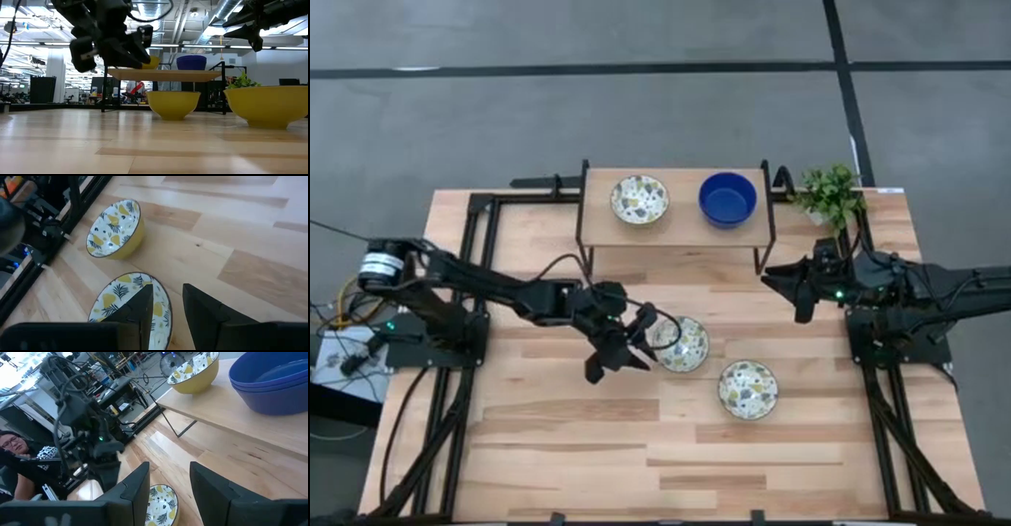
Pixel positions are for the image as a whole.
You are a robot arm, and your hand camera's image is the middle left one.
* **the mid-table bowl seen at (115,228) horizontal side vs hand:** left
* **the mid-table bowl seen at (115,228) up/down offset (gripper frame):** up by 1.5 centimeters
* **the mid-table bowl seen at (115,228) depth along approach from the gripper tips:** 23.3 centimeters
